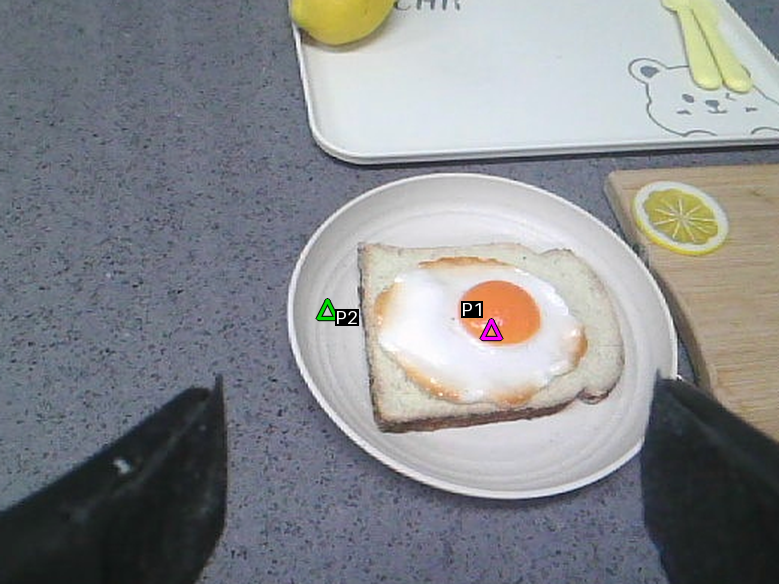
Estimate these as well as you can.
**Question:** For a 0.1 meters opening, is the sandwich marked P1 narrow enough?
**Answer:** no

